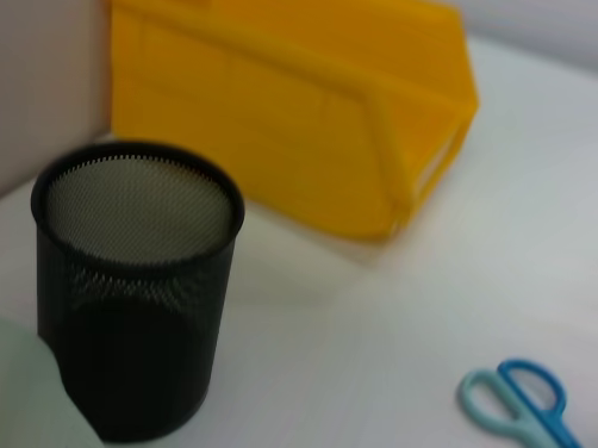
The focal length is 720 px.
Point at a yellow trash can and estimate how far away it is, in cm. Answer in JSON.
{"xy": [318, 81], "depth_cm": 38.6}
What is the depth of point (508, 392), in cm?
35.2
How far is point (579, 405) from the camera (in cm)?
35.9
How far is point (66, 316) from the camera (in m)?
0.276
